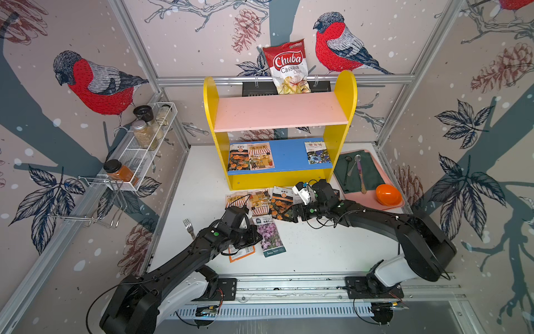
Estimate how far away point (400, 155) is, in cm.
110.0
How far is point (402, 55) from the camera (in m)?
0.896
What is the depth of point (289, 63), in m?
0.842
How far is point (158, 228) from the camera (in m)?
0.955
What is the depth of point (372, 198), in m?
0.989
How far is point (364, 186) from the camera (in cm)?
102.8
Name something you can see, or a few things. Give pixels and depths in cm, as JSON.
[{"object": "blue flower seed bag", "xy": [318, 152], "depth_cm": 99.6}, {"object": "lower marigold seed bag", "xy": [239, 154], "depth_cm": 99.0}, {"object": "orange spice jar", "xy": [114, 169], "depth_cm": 59.8}, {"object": "black spoon", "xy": [348, 159], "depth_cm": 114.1}, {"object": "chrome wire holder", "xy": [89, 199], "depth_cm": 58.4}, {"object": "pink handled fork", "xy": [188, 226], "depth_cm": 90.6}]
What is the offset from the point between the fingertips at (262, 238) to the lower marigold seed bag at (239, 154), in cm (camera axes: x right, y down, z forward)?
-12.1, -34.2, 17.3
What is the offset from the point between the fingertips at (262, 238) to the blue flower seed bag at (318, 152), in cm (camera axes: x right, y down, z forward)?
26.5, -35.2, 17.9
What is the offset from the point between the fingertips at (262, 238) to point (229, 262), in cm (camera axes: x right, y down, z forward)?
-13.0, 9.4, -0.4
